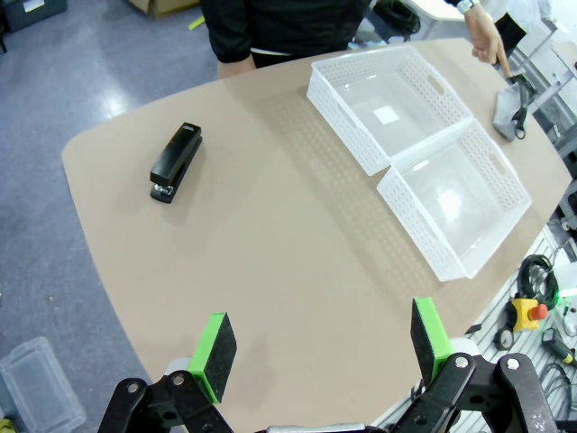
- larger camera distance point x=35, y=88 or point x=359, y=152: Point x=35, y=88.
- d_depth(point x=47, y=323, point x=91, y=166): 626 millimetres.
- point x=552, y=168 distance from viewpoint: 744 millimetres.
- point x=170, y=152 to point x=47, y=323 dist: 1187 millimetres.
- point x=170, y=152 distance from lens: 413 millimetres.
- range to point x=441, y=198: 564 millimetres.
